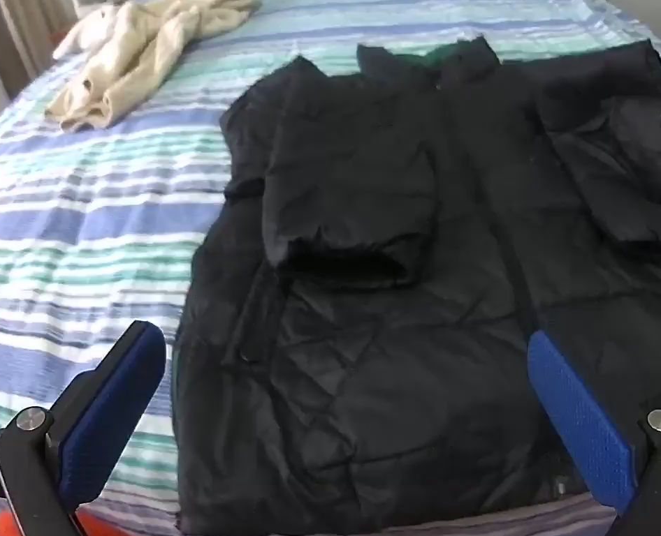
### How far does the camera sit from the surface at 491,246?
32.0 cm.

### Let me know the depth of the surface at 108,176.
51.0 cm.

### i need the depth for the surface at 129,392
9.0 cm.

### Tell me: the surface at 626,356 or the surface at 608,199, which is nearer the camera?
The surface at 626,356.

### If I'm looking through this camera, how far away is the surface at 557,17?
73.6 cm.

